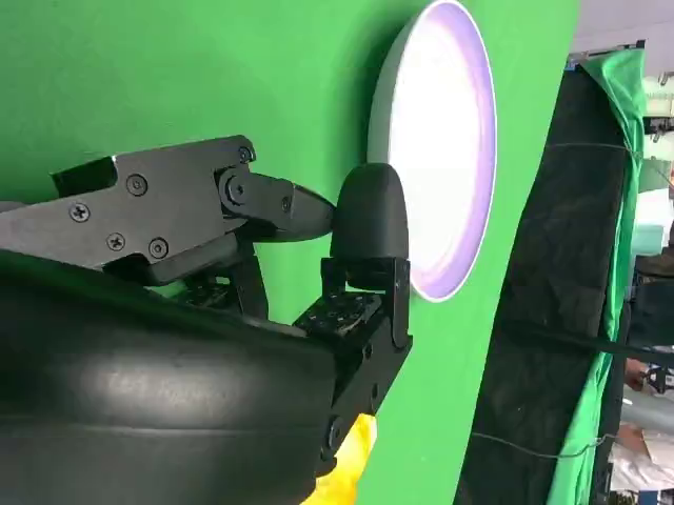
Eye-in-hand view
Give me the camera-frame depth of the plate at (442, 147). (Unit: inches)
11.0in

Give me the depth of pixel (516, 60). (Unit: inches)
15.0in

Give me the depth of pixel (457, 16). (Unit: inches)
10.2in

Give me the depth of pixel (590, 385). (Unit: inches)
25.0in

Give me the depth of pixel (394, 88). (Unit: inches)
7.6in

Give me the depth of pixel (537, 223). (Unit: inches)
29.8in

